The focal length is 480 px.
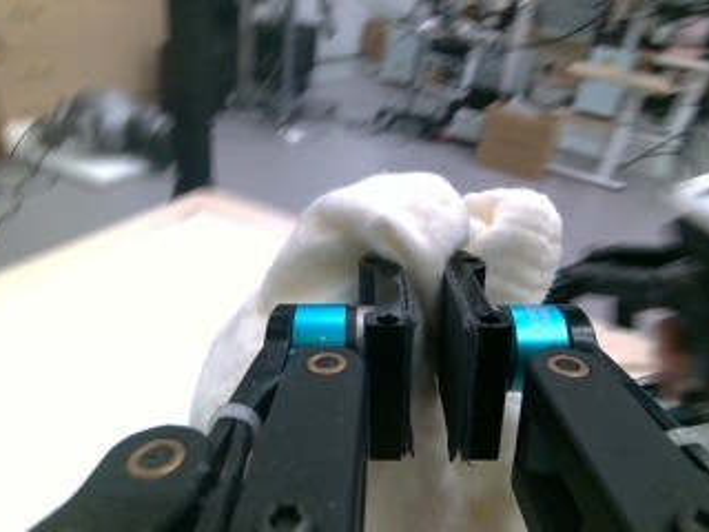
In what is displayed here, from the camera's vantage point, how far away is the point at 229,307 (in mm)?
424

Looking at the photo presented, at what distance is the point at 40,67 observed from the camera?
2443 millimetres

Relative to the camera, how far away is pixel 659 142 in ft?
10.859

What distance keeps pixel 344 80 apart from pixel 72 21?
2.212 meters

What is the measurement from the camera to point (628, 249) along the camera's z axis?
0.313 m

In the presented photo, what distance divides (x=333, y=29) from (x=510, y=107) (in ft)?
5.828

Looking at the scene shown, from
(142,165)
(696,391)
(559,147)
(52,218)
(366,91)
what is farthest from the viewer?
(366,91)

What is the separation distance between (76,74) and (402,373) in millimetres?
3118

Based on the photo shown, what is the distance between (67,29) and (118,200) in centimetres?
117.4

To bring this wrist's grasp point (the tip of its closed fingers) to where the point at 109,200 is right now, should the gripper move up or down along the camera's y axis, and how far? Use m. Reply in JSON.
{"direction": "up", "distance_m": 0.273}

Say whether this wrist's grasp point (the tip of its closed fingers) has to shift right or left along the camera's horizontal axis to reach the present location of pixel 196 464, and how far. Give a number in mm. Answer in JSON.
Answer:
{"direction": "left", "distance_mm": 31}

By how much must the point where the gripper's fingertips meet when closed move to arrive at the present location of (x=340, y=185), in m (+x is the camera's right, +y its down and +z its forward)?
(-0.084, -0.420, 2.351)

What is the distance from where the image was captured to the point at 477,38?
347.7cm

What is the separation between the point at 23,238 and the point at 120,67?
1.561 meters

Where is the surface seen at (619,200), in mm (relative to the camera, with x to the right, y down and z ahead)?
(1599, -394, 2838)

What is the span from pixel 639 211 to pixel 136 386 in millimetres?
3033

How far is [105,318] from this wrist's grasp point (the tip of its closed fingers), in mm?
350

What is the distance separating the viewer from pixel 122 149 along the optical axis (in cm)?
229.9

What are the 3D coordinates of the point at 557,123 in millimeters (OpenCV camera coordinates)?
(1175, -827, 2738)

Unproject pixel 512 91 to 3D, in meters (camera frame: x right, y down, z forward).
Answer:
(1.138, -1.247, 3.404)

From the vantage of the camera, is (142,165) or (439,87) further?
(439,87)

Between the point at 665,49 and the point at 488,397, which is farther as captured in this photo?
the point at 665,49

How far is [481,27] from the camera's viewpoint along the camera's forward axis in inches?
136.17

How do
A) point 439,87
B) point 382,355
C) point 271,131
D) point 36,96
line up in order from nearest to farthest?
point 382,355 < point 36,96 < point 271,131 < point 439,87

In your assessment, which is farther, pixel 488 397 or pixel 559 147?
pixel 559 147

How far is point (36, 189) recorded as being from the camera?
198.6 cm

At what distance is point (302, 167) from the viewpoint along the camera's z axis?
103.24 inches
